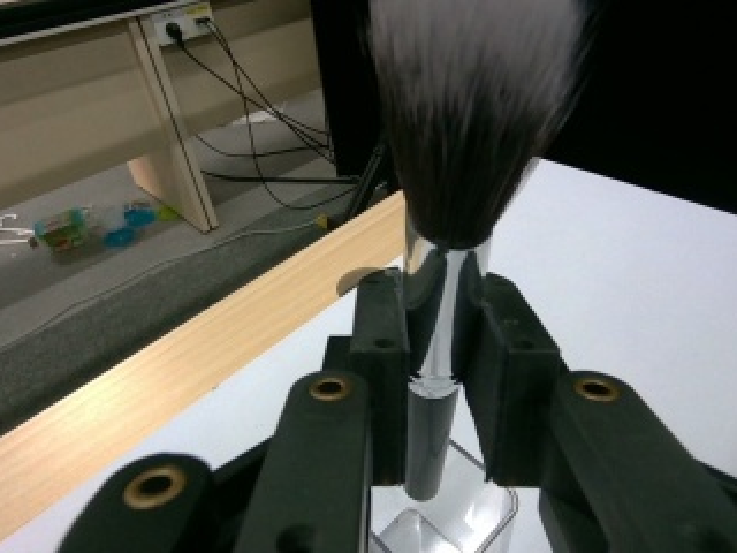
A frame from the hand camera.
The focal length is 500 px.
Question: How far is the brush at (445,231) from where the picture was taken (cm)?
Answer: 8

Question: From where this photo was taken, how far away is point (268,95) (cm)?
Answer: 164

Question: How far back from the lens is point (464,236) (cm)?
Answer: 8

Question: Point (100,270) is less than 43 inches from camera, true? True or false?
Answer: false

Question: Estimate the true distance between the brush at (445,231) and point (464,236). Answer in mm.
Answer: 3

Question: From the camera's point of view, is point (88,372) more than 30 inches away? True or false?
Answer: true

